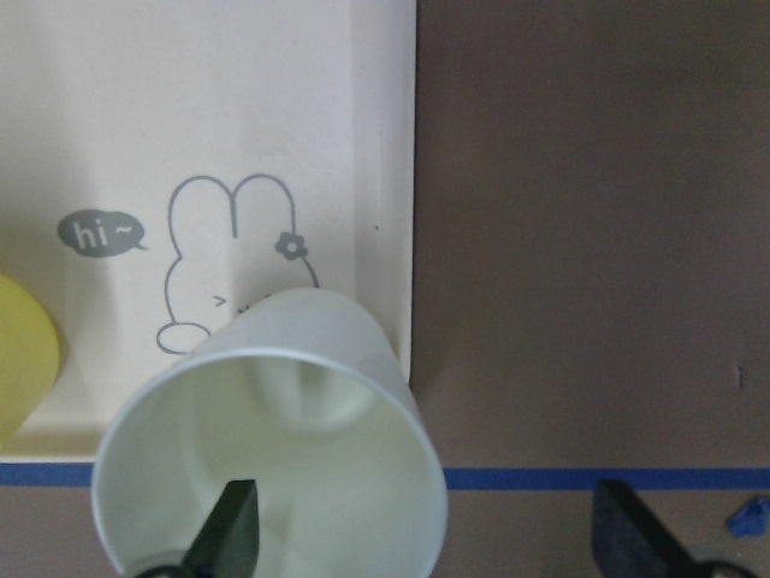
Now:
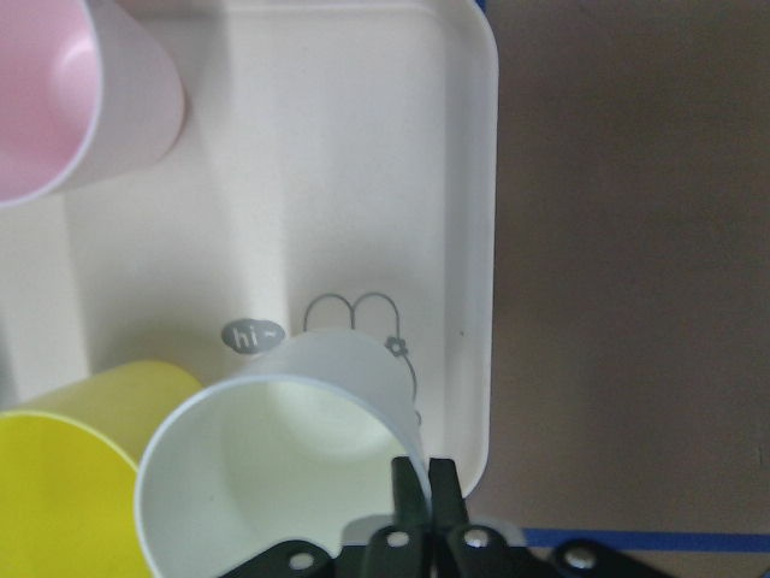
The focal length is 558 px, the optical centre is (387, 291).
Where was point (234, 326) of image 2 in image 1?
[74, 220]
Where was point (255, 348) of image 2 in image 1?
[105, 249]
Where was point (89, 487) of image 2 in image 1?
out of view
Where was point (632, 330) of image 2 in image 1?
[591, 222]
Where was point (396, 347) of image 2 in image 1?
[292, 246]
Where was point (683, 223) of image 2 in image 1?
[659, 78]
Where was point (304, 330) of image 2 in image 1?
[170, 226]
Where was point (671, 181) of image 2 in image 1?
[645, 19]
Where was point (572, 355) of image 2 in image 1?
[516, 256]
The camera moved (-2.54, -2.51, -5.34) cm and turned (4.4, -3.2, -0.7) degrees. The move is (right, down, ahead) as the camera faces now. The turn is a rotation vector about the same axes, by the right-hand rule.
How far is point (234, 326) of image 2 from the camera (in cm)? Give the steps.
Match in image 1: (74, 220)
Lens distortion: small
Corrected for the turn = (74, 220) rotated by (-4.4, 3.2, 0.7) degrees = (116, 261)
Shift in x = 116 - 234 = -118 px
Pixels from centre = 116 - 387 = -271 px
Depth = (focal length × move right - pixels from centre × move ahead) / shift = (558 × (-2.54) - (-271) × (-5.34)) / (-118) = (-1417.32 - 1447.14) / (-118) = -2864.46 / (-118) = 24.3 cm
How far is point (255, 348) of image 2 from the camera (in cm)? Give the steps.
Match in image 1: (105, 249)
Lens distortion: small
Corrected for the turn = (105, 249) rotated by (-4.4, 3.2, 0.7) degrees = (144, 289)
Shift in x = 144 - 255 = -111 px
Pixels from centre = 144 - 387 = -243 px
Depth = (focal length × move right - pixels from centre × move ahead) / shift = (558 × (-2.54) - (-243) × (-5.34)) / (-111) = (-1417.32 - 1297.62) / (-111) = -2714.94 / (-111) = 24.5 cm
